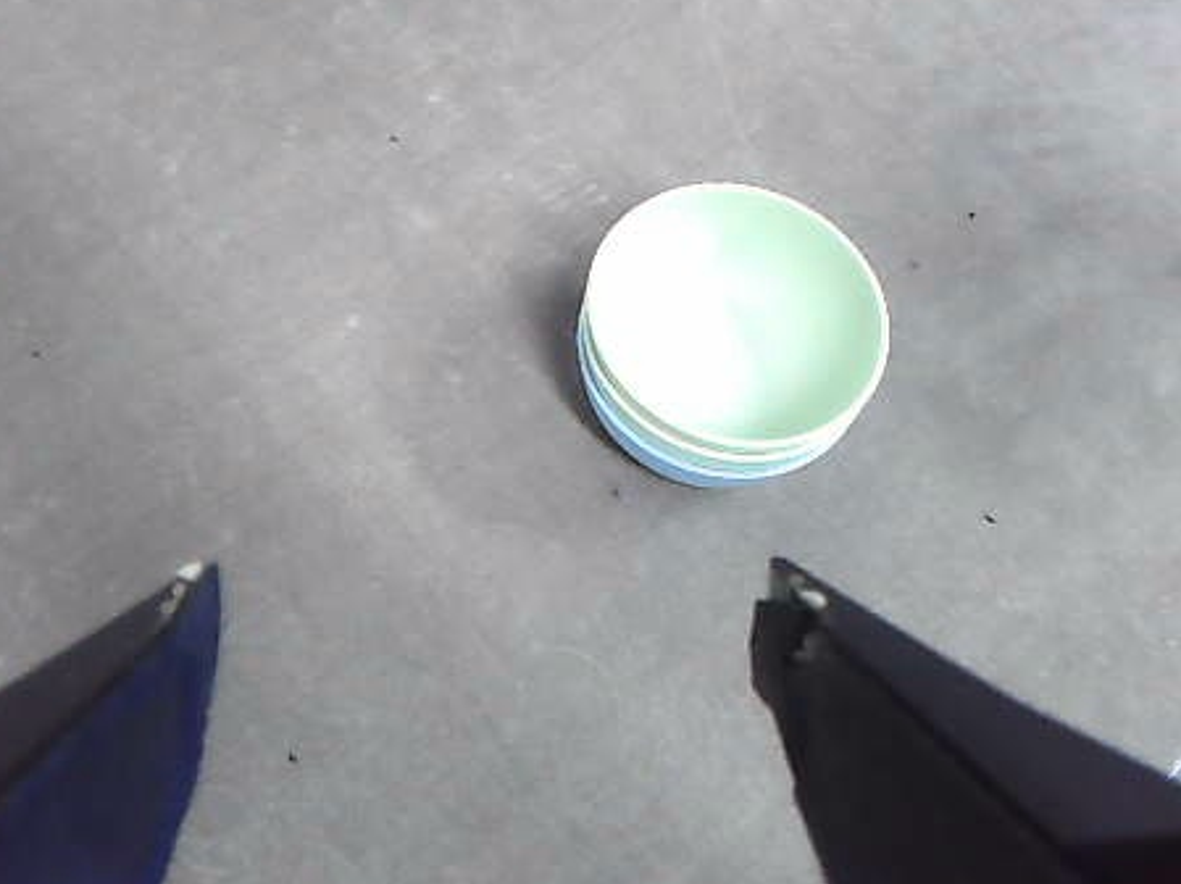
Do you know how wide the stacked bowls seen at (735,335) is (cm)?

15

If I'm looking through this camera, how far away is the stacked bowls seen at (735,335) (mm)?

632

